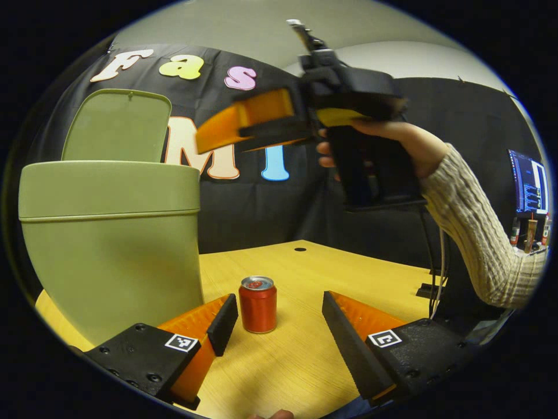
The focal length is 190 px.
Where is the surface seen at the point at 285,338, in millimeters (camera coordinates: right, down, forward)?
(12, 252, 248)

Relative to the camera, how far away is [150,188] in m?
0.122

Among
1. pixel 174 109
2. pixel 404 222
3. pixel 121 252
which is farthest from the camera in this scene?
pixel 404 222

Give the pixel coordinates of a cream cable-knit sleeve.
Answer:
[478, 233]

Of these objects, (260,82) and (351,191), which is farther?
(260,82)

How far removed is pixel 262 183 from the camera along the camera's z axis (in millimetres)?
878

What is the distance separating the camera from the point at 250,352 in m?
0.205

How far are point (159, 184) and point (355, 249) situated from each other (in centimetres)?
106.6

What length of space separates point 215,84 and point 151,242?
0.935 m

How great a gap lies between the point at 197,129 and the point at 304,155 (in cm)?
62.1

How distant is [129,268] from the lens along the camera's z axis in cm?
11.6

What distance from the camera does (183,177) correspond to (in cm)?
14.7

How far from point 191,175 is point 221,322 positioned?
14.2cm

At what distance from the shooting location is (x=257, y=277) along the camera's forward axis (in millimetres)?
274

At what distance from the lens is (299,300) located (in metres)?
0.395

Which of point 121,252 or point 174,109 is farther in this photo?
point 174,109

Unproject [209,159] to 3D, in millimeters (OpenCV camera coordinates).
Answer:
(-285, -237, 706)

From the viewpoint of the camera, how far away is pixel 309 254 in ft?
2.565
